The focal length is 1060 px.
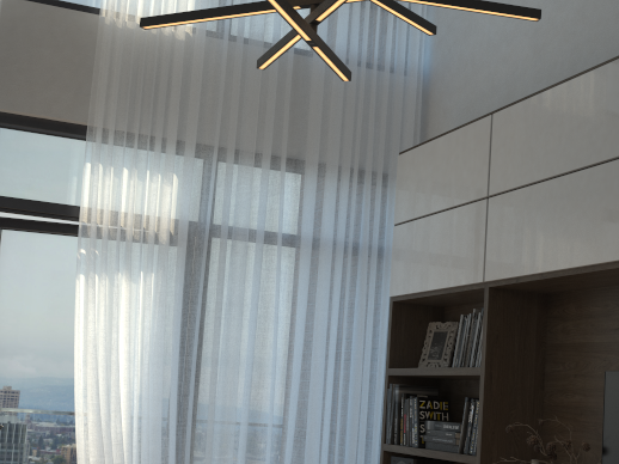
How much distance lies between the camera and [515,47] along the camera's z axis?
5.42 m

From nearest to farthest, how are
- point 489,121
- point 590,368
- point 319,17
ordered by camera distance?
point 319,17 < point 590,368 < point 489,121

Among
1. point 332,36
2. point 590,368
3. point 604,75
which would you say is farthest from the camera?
point 332,36

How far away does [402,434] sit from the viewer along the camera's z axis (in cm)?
537

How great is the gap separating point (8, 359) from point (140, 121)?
1455 millimetres

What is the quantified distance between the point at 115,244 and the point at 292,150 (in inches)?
48.2

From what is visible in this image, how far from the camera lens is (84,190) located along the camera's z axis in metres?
5.56

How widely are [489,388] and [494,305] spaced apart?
37cm

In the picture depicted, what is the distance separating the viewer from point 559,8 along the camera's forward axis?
508 cm

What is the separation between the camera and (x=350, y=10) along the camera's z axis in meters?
6.23

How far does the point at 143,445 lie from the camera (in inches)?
210

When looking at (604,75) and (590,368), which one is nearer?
(604,75)

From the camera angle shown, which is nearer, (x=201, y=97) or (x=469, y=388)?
(x=469, y=388)

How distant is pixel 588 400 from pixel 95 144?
2.77 metres

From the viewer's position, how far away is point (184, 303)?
18.6 ft

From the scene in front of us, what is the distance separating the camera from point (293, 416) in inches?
226

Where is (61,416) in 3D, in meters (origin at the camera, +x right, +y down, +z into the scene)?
(-1.33, 0.99, 5.70)

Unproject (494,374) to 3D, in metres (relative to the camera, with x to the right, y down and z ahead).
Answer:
(0.82, 0.63, 4.68)

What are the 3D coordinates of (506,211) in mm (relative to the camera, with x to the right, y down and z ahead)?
(862, -91, 4635)

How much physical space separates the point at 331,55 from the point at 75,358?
3009 mm

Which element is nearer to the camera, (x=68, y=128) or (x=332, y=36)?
(x=68, y=128)

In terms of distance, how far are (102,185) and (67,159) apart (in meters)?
0.36

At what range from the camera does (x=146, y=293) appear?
18.0 ft
